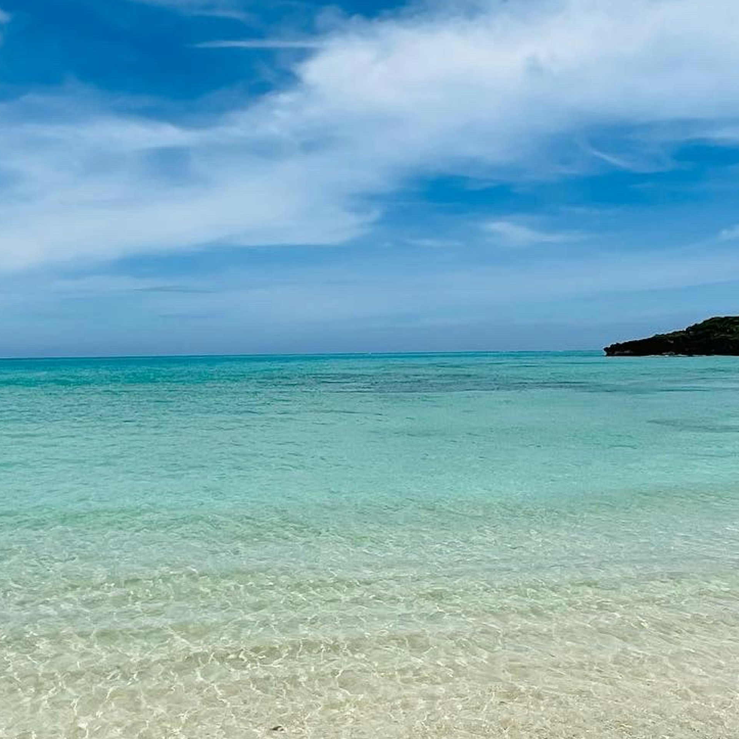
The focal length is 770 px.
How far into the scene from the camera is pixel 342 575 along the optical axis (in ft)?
28.4

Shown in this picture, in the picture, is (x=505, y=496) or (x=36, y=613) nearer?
(x=36, y=613)

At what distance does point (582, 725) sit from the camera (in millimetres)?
5184

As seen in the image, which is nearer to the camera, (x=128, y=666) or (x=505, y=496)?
(x=128, y=666)

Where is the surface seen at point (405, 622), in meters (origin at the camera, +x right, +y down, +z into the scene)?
(0.33, 2.45, 7.19)

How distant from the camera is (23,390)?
54.7 metres

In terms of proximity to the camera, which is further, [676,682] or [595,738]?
[676,682]

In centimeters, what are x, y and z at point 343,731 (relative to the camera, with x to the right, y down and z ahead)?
(-19, 251, 510)

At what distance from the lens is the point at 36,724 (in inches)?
205

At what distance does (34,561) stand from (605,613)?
6742mm

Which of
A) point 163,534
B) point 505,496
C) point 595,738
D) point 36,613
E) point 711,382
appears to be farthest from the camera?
point 711,382

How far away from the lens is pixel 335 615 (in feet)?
24.2

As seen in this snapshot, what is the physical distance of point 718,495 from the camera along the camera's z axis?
13526 mm

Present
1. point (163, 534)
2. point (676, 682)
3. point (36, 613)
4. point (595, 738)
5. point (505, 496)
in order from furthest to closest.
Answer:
point (505, 496)
point (163, 534)
point (36, 613)
point (676, 682)
point (595, 738)

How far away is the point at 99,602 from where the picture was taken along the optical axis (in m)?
7.75

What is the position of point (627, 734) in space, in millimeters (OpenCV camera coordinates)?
(1720, 2472, 5054)

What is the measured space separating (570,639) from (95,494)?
9.67 meters

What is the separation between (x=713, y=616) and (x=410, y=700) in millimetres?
3512

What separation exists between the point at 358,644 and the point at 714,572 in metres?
4.60

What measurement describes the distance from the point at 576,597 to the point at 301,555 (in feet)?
11.2

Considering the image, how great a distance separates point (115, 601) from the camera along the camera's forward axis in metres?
7.78

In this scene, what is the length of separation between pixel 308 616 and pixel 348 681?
1.50 meters

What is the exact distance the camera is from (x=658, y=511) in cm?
1217
